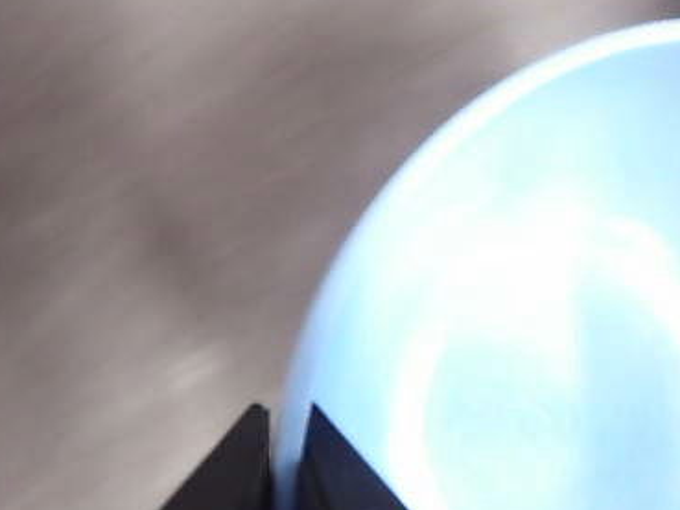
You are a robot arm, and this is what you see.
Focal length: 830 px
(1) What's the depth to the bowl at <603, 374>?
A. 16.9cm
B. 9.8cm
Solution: A.
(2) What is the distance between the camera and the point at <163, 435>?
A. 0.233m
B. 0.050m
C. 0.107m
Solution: A.
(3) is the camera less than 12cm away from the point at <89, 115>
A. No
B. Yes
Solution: A.
